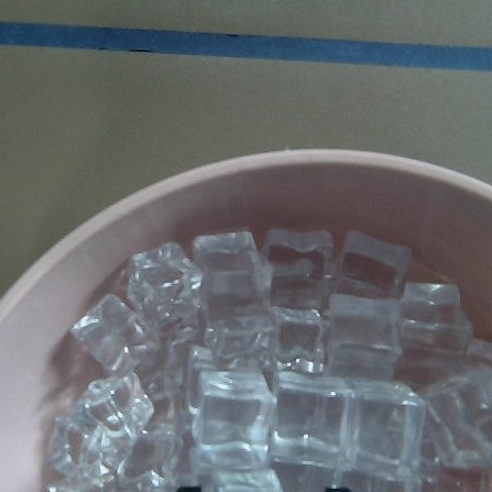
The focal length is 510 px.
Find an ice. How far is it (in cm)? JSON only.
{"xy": [373, 265], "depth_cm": 17.6}
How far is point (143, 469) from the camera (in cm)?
16.9
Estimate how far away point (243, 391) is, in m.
0.164
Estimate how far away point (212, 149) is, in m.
0.221
